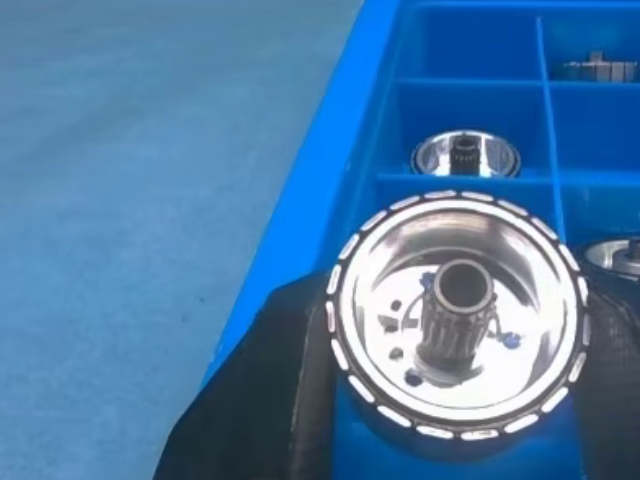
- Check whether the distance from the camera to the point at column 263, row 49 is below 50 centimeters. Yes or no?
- Yes
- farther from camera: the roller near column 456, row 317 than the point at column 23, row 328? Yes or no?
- No
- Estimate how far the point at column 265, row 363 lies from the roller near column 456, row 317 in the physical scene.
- 0.025 meters
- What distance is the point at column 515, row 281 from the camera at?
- 0.094 meters
